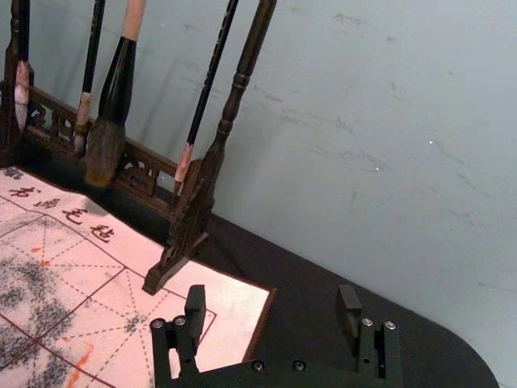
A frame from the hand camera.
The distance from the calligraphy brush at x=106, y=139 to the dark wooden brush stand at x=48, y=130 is 6.8 in.
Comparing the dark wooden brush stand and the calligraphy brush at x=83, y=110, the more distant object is the dark wooden brush stand.
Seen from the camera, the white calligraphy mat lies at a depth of 9.9 in.
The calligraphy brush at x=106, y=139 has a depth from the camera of 11.3 in.
